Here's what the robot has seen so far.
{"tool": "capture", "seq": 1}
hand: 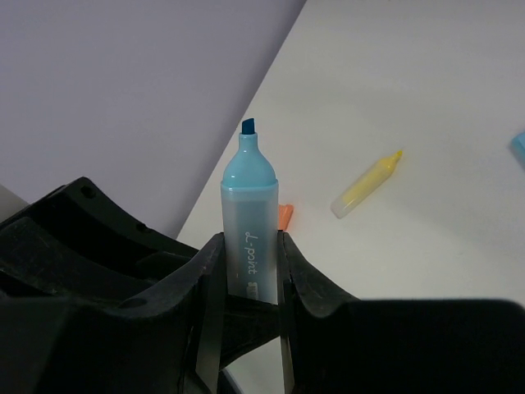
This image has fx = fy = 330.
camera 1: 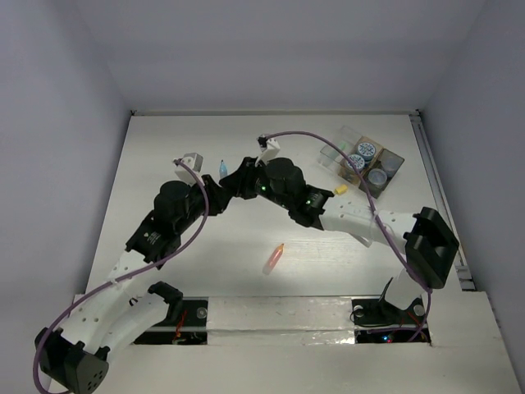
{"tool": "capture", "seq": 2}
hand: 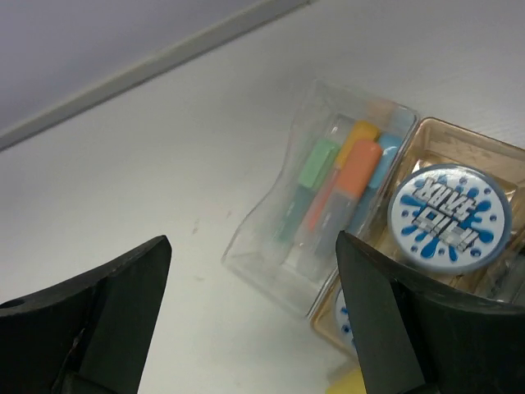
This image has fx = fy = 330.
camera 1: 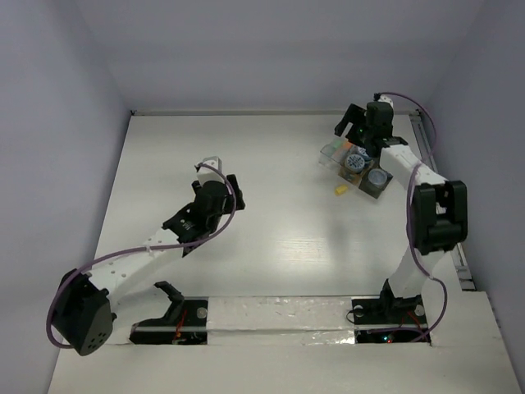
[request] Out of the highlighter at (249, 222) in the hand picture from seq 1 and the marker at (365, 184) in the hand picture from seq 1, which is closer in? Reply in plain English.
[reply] The highlighter is the nearer one.
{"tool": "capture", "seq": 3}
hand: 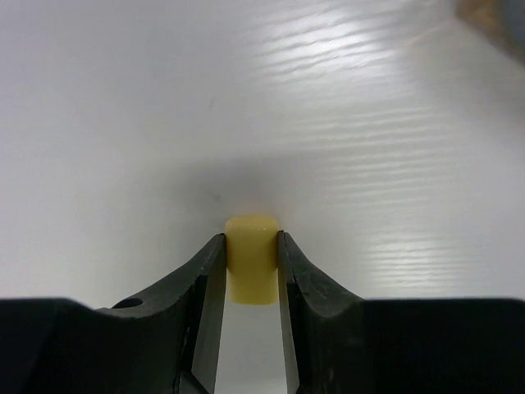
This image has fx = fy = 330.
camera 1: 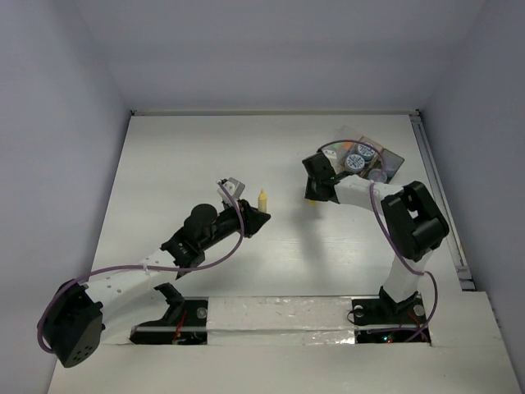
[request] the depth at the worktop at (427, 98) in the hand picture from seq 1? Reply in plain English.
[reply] It's roughly 0.368 m from the lens.
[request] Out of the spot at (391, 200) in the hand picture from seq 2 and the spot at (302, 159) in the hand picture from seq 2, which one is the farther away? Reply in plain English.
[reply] The spot at (302, 159) in the hand picture from seq 2 is further.
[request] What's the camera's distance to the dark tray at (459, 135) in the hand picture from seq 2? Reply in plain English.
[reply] Looks like 0.191 m.
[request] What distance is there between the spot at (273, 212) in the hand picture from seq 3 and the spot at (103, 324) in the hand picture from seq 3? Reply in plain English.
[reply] I'd say 0.115 m.
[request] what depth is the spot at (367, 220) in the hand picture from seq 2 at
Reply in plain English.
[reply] Estimated at 0.229 m.
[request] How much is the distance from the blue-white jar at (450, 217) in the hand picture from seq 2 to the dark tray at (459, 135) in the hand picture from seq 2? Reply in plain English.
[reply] Around 0.050 m.
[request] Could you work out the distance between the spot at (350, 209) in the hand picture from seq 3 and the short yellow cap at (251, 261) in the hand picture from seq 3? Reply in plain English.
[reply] Around 0.051 m, point to point.
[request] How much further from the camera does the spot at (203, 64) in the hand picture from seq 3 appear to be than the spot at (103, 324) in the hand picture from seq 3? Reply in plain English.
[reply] 0.098 m more distance.
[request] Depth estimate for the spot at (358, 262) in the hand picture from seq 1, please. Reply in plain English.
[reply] Somewhere near 0.362 m.
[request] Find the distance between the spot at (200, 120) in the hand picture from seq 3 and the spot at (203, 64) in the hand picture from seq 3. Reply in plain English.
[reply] About 0.024 m, straight-line.
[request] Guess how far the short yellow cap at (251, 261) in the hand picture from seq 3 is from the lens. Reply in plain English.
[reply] Around 0.141 m.
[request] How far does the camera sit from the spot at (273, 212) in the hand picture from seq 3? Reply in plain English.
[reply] About 0.152 m from the camera.
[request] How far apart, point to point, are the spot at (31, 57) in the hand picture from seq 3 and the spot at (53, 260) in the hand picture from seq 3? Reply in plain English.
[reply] ~0.099 m
